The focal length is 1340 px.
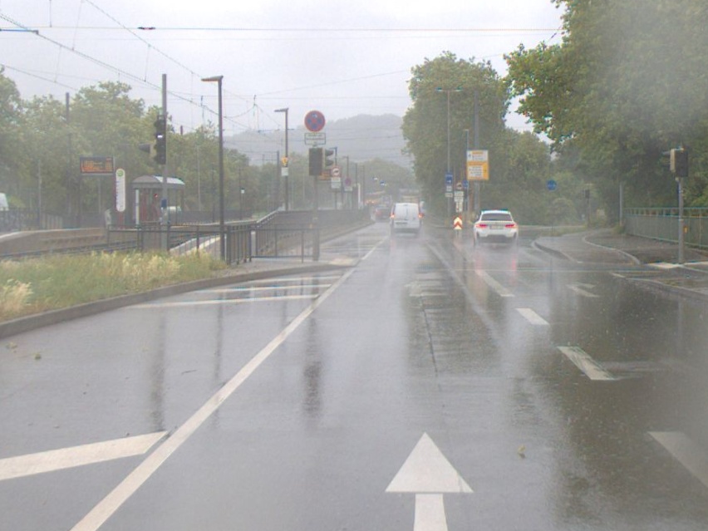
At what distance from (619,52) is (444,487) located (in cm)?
5821

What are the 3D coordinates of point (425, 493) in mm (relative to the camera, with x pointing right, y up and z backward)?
(395, -1198, -7474)

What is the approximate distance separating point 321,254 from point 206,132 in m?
4.83

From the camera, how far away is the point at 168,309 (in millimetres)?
20783

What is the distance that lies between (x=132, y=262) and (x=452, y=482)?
20.8 meters

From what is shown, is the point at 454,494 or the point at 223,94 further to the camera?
the point at 223,94

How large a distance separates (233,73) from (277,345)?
22866 mm

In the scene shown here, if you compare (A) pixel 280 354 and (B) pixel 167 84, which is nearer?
(A) pixel 280 354

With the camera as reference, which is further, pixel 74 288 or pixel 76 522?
pixel 74 288

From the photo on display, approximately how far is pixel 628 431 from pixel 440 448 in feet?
5.24

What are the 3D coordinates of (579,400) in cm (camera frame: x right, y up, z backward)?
(184, -106, -1091)

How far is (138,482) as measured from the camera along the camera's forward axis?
7.82 meters

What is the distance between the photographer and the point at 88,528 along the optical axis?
268 inches

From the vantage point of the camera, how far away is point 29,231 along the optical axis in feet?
193

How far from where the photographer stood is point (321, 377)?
38224 mm

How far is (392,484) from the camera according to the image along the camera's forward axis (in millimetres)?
7703

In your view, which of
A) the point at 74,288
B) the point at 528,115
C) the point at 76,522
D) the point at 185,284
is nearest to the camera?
the point at 76,522

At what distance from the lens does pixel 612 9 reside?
2477 inches

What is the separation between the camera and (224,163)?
34.9m

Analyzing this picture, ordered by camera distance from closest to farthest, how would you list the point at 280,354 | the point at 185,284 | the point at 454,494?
the point at 454,494, the point at 280,354, the point at 185,284

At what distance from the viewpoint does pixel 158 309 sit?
20.7 metres

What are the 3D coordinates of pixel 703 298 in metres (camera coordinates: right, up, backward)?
(6.09, -0.57, -23.08)

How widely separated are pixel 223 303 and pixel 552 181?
53.8 m
